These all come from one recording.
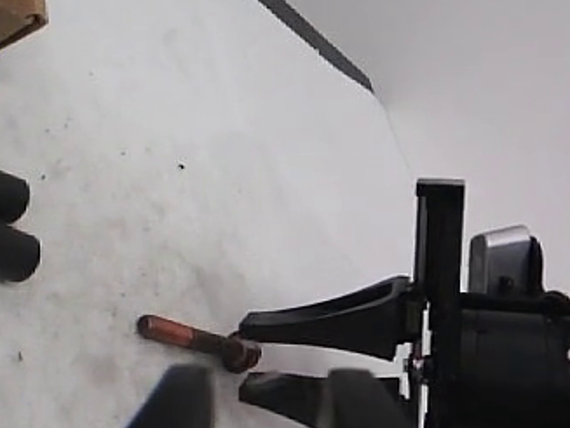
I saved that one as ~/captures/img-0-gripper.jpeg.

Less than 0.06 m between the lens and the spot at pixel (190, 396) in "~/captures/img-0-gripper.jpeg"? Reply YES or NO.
NO
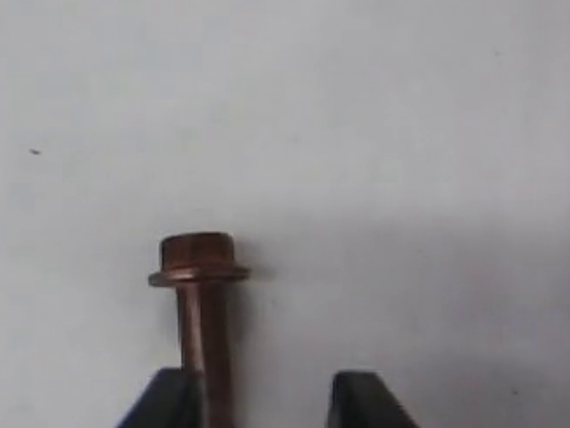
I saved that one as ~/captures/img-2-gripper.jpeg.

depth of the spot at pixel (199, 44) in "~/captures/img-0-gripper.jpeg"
0.553 m
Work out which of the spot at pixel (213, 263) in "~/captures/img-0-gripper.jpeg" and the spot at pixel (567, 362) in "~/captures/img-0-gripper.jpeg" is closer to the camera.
the spot at pixel (567, 362) in "~/captures/img-0-gripper.jpeg"
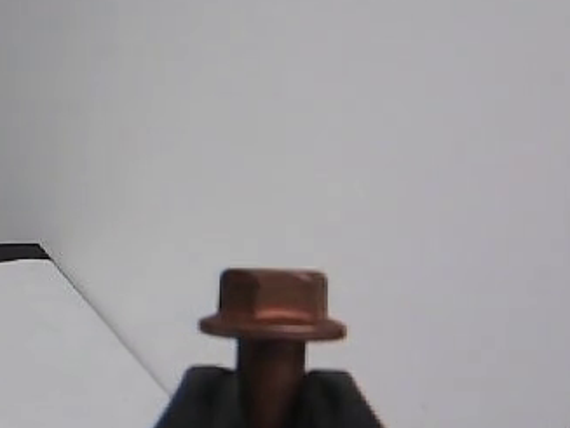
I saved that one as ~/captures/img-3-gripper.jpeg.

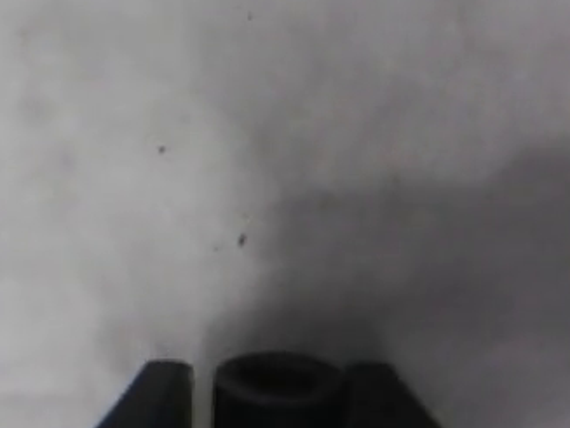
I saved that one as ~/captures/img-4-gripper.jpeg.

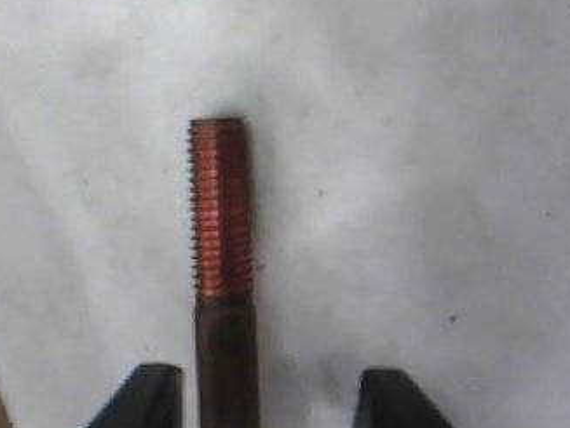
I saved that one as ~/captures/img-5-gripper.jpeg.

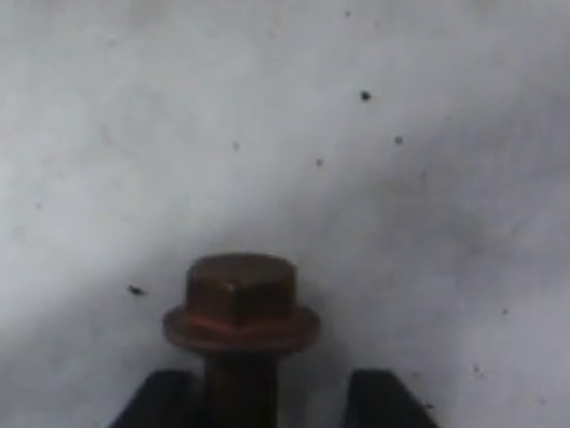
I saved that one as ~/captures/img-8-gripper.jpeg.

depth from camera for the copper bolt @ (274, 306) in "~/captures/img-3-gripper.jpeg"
0.112 m
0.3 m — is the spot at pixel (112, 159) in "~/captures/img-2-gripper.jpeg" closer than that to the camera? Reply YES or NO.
YES
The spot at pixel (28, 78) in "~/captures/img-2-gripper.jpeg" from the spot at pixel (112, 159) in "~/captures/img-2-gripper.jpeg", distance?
0.028 m
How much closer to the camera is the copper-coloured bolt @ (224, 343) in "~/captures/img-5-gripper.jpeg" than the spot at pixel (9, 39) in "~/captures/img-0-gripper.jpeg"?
0.190 m
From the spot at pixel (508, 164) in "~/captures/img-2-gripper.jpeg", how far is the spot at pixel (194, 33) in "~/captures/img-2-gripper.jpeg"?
0.074 m
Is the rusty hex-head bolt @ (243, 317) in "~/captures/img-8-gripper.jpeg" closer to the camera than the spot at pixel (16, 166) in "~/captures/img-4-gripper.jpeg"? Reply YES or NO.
YES
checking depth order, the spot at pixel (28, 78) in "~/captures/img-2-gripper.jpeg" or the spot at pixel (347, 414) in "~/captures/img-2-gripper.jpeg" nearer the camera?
the spot at pixel (347, 414) in "~/captures/img-2-gripper.jpeg"
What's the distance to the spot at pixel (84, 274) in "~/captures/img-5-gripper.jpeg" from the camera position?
0.150 m
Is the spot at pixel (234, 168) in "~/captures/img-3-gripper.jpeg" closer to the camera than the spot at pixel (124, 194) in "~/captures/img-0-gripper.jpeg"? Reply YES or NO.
NO
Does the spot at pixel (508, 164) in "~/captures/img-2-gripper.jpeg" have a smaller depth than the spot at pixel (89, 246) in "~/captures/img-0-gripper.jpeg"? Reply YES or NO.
YES
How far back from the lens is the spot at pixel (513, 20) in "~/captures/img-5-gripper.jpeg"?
0.112 m
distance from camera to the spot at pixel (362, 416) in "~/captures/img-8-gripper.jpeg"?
0.102 m
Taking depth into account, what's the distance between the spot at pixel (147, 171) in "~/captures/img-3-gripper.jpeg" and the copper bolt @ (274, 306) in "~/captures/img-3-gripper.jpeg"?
0.750 m
